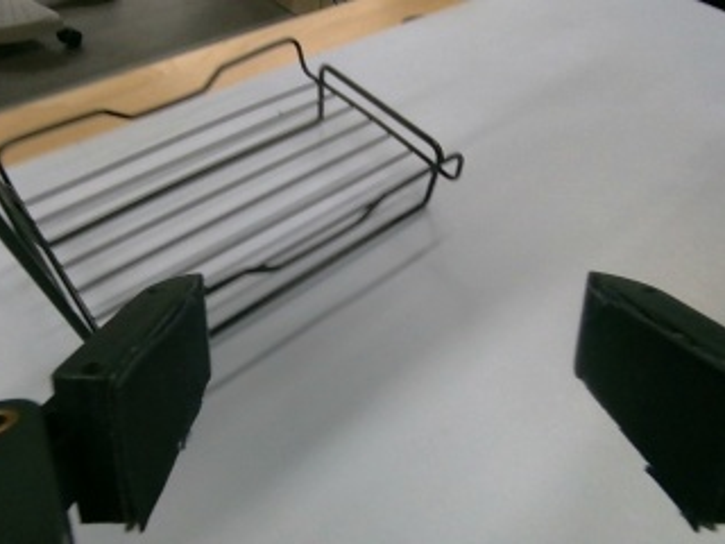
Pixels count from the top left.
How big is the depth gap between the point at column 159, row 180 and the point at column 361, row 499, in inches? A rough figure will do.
4 inches
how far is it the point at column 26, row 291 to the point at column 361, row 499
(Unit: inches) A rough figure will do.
8 inches
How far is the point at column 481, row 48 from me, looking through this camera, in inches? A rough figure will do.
17 inches
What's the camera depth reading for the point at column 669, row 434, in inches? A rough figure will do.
3 inches
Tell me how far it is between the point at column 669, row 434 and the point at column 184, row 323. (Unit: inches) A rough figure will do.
3 inches
